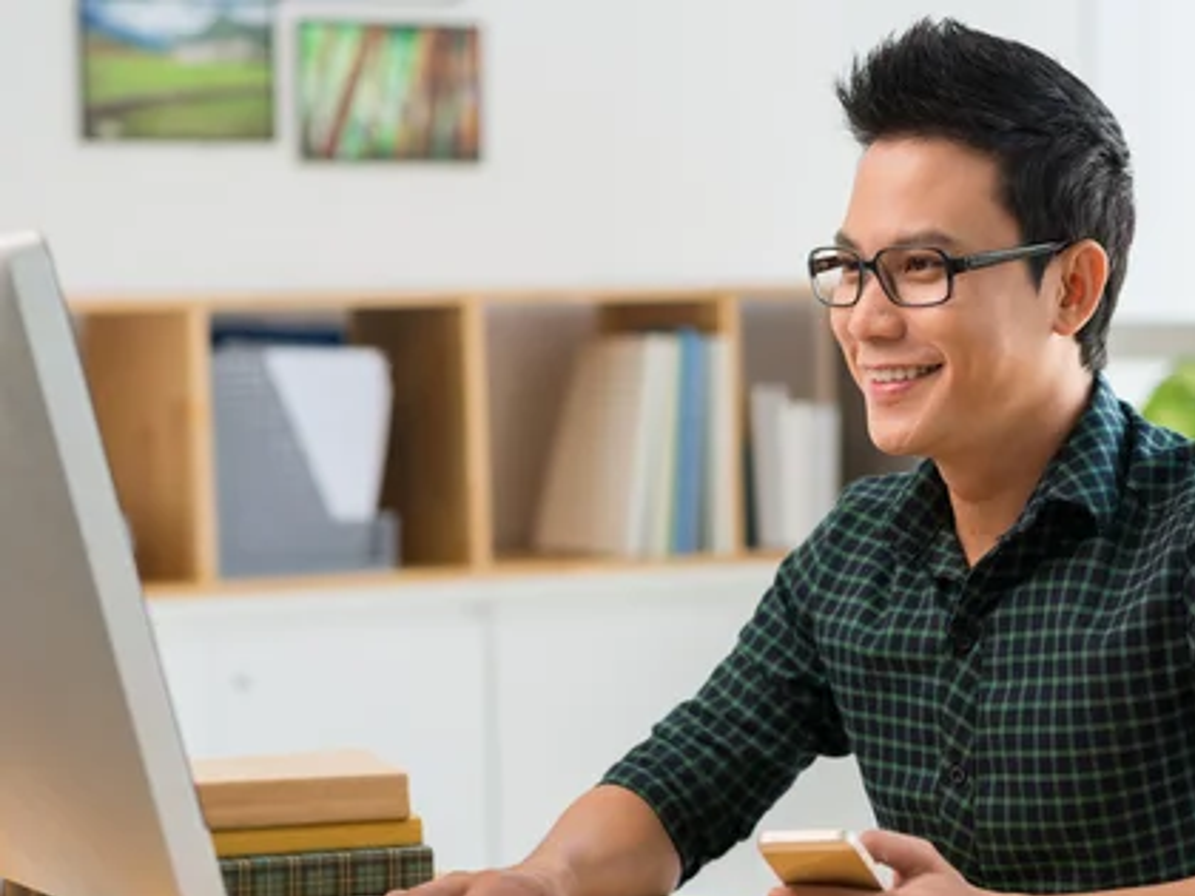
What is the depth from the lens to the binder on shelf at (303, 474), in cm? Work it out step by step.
Edge pixels: (303, 345), (303, 572)
Actual size across the view ≈ 31.5 cm
Apparent size = 572 - 345 = 227 px
Focal length ≈ 4260 px
Distance from the camera = focal length * actual size / apparent size = 4260 * 31.5 / 227 = 591.1 cm
